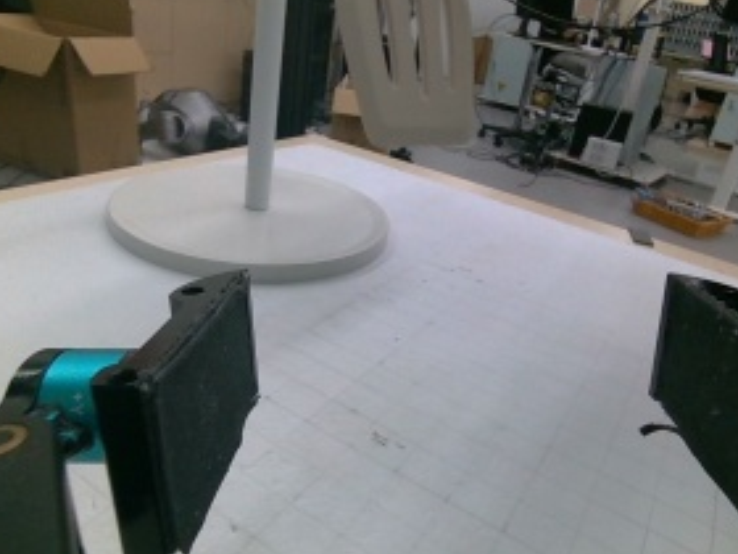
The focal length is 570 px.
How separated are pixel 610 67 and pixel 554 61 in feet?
1.240

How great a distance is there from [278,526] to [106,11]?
2.317 metres

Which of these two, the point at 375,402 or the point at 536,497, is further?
the point at 375,402

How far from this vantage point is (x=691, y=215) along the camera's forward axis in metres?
2.712

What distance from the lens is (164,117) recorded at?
2374 millimetres

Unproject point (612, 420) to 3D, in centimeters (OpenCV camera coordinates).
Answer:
(12.4, 7.3, 28.4)

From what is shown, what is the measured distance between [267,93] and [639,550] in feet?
1.150

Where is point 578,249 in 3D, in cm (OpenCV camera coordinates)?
(18.6, -2.5, 49.9)

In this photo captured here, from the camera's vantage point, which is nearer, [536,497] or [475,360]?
[536,497]

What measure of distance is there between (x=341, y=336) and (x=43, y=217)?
0.241 metres

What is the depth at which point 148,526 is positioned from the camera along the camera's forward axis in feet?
0.229

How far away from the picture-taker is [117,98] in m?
2.117

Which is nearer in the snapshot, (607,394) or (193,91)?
(607,394)

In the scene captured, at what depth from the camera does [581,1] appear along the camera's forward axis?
3725mm

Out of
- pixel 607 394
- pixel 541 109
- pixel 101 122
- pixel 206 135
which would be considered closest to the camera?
pixel 607 394

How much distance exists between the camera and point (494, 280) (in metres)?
0.415

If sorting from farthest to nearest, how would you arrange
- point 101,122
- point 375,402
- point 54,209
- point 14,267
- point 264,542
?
point 101,122 > point 54,209 > point 14,267 > point 375,402 > point 264,542

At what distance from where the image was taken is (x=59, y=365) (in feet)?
0.256

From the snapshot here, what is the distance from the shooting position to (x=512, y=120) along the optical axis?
3941 mm

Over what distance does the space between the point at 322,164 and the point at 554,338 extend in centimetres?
35.6

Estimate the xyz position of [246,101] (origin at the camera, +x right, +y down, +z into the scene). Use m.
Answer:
(-0.654, -0.943, 3.115)

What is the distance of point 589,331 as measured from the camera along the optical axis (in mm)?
366

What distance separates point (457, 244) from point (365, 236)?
8.6 cm
